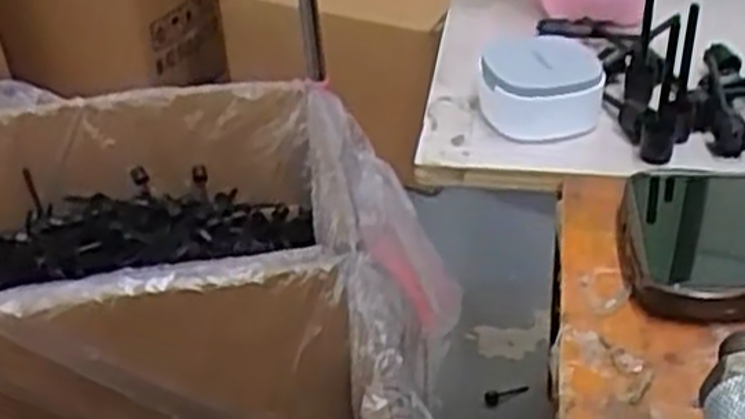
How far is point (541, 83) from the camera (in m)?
0.435
